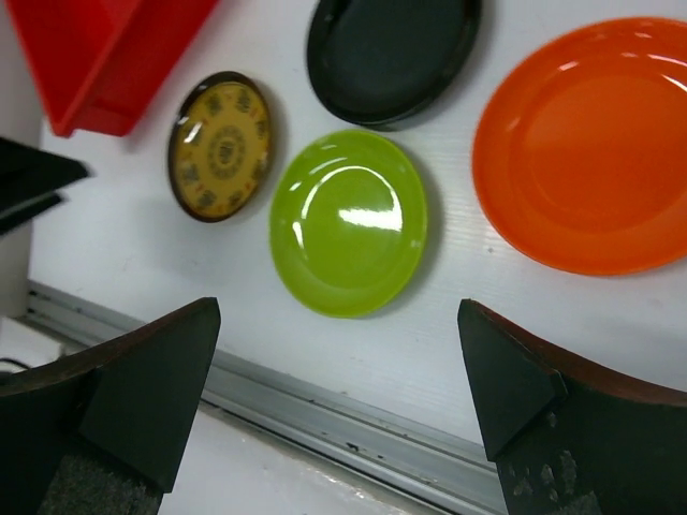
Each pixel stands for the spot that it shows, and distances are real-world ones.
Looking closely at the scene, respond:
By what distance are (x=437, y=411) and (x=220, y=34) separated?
42.4 cm

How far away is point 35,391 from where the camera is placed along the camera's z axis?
68mm

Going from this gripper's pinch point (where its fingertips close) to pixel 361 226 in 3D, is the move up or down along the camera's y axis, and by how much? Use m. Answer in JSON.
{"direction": "up", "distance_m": 0.041}

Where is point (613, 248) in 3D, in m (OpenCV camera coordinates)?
(0.156, -0.004, 0.249)

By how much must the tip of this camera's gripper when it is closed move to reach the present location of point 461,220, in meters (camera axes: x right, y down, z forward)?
(0.084, -0.044, 0.155)

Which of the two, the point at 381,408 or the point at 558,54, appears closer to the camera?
the point at 558,54

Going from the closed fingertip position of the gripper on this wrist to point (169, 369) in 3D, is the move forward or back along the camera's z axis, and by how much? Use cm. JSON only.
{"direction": "back", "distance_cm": 3.9}

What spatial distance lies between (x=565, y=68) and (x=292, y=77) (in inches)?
9.15

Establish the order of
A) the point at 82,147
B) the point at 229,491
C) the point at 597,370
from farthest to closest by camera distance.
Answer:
1. the point at 82,147
2. the point at 229,491
3. the point at 597,370

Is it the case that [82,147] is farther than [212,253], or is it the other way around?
[82,147]

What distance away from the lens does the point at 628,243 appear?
0.245 meters

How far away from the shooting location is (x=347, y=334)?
35.1 cm

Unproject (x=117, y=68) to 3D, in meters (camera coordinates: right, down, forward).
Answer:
(-0.246, -0.195, 0.435)

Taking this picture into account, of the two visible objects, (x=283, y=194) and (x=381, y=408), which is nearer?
(x=381, y=408)

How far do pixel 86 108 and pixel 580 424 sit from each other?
1.760 feet

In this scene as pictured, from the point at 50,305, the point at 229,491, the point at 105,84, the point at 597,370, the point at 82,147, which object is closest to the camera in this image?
the point at 597,370

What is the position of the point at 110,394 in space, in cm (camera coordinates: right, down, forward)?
(-4.9, 2.8, 8.4)

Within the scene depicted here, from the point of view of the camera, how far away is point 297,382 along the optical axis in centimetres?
37.8

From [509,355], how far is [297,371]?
302 mm

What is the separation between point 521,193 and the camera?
27.9 cm

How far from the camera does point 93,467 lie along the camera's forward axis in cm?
7.9

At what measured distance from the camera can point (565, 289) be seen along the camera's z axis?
0.267 meters

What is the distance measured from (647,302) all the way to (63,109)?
1.949 ft

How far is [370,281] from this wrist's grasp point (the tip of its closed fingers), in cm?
18.8

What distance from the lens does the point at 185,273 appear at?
46.2 centimetres

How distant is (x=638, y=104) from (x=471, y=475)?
0.265 metres

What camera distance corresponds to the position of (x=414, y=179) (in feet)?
1.018
